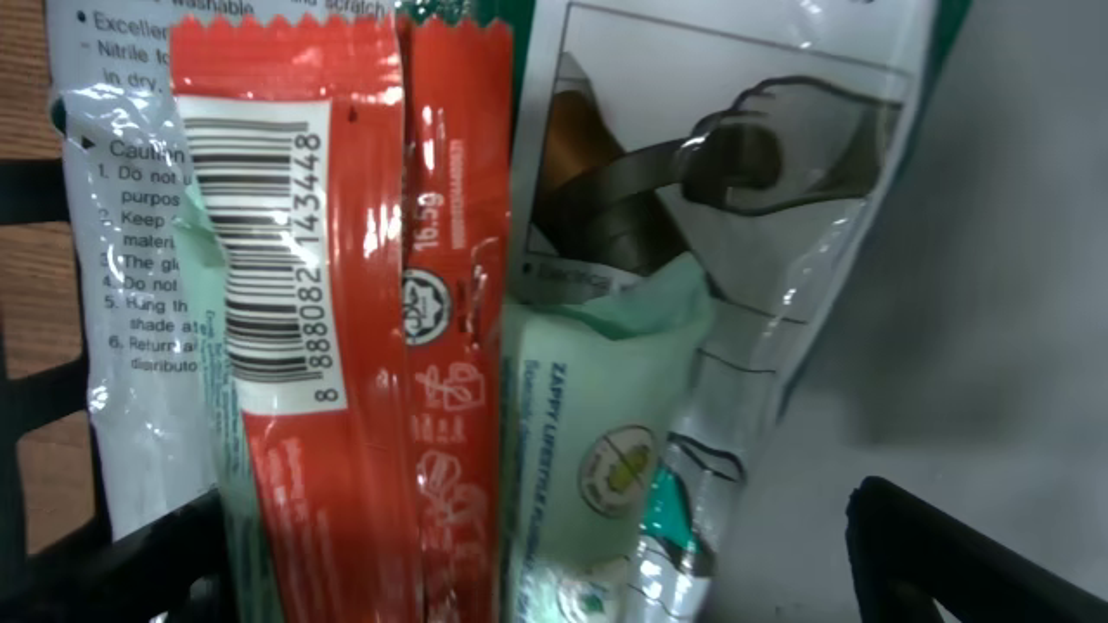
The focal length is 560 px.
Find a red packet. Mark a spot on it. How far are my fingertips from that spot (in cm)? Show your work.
Where the fingertips would meet: at (550, 511), depth ≈ 9.5 cm
Red packet: at (456, 54), depth ≈ 5.8 cm
Forward = object depth - fingertip depth = 5.8 - 9.5 = -3.7 cm
Right of the fingertips ≈ -0.9 cm
Down from the fingertips ≈ -6.1 cm
Straight-line distance = √(forward² + right² + down²) = √((-3.7)² + (-0.9)² + (-6.1)²) = 7.2 cm
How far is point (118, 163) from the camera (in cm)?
8.9
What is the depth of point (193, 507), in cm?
8.1
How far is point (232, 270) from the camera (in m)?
0.061
